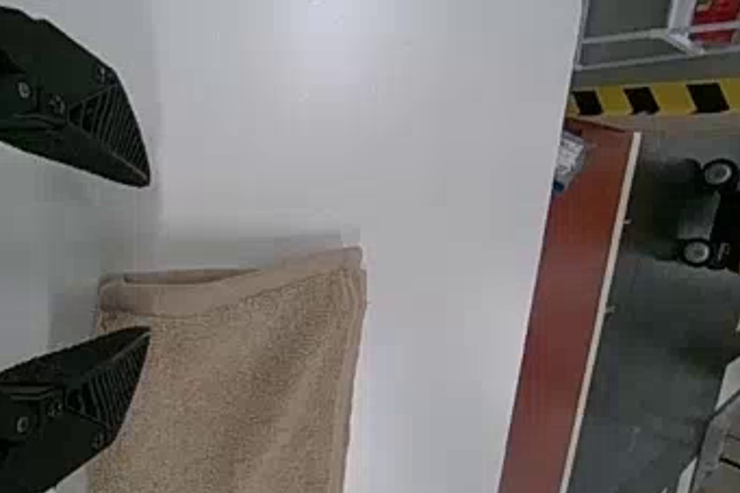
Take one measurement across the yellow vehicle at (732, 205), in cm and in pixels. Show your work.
Real size ≈ 67.2 cm
Edges: (727, 267), (736, 166)
Size in pixels = √((736 - 727)² + (267 - 166)²) = 101 px
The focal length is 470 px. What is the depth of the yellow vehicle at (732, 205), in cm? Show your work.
Distance from the camera = focal length × real size / size in pixels = 470 × 67.2 / 101 = 312.7 cm
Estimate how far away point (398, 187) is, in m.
0.330
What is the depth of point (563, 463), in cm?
282.3
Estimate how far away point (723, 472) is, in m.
5.770
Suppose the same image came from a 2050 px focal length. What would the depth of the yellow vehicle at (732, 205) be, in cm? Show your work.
Distance from the camera = focal length × real size / size in pixels = 2050 × 67.2 / 101 = 1364.0 cm
